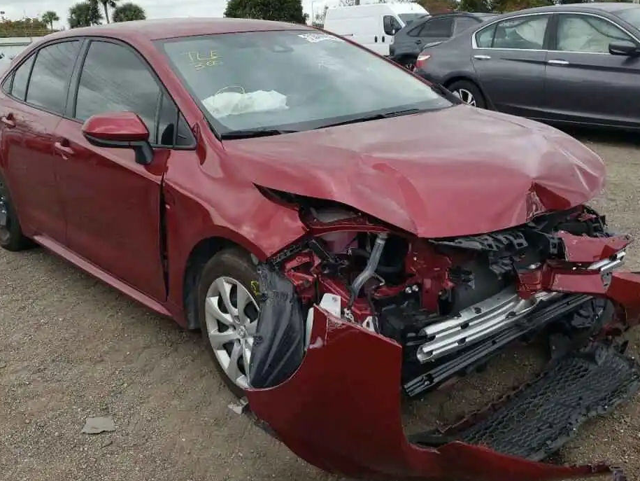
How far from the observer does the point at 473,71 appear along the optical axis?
28.1 ft

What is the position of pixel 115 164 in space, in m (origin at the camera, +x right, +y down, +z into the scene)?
(-1.00, -0.37, 3.44)

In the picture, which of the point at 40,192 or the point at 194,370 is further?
the point at 40,192

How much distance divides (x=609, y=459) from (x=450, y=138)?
1.41 m

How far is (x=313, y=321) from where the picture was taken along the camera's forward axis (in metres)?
2.20

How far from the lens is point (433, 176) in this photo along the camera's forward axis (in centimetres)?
257

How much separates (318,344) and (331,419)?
0.87ft

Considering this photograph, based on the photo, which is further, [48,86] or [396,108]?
[48,86]

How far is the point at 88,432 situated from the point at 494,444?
67.3 inches

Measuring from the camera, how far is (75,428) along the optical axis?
3.10 metres

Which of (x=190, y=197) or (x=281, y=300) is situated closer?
(x=281, y=300)

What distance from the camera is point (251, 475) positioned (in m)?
2.74

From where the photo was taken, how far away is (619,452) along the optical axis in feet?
8.92

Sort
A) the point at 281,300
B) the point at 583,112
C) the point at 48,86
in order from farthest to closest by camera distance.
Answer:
the point at 583,112 → the point at 48,86 → the point at 281,300

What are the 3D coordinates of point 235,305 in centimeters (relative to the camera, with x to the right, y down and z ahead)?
(-36, 27, 297)

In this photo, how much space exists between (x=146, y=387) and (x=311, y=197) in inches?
54.9

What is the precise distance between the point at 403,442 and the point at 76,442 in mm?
1524

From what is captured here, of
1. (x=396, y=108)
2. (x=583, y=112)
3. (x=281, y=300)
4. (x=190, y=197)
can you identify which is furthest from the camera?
(x=583, y=112)

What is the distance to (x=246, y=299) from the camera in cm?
287

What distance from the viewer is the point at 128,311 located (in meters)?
4.15

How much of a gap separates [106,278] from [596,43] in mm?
6064

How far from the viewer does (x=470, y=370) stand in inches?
110

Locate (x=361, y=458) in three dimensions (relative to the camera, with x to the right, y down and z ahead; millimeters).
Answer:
(137, 711, 2315)
